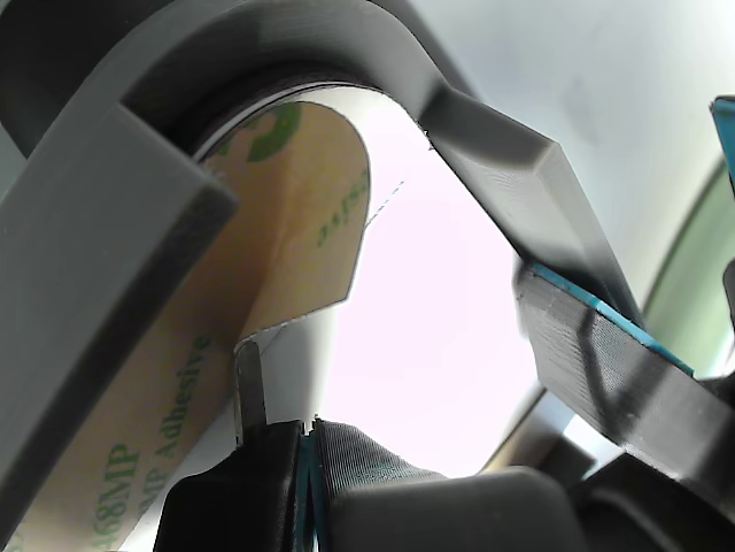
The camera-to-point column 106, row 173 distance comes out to 7.7 cm.
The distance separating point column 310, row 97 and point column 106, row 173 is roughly 2.7 cm.
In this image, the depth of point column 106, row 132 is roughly 8.0 cm.
